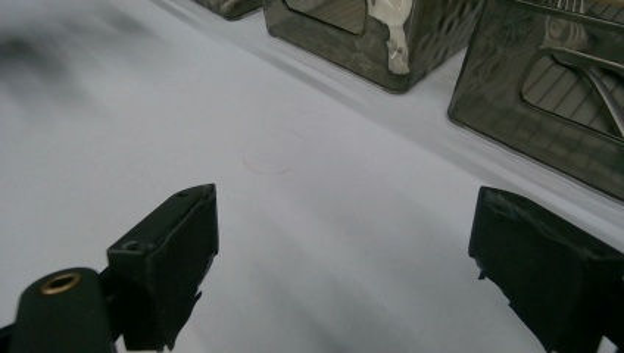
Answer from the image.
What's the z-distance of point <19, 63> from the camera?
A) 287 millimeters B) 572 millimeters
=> A) 287 millimeters
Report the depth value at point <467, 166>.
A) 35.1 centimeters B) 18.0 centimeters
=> B) 18.0 centimeters
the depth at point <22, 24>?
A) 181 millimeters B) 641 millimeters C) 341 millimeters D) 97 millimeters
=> C) 341 millimeters
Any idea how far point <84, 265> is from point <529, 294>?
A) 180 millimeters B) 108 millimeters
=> A) 180 millimeters
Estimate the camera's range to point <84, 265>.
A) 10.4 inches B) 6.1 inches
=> B) 6.1 inches
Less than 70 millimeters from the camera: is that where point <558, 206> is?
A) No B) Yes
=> A) No
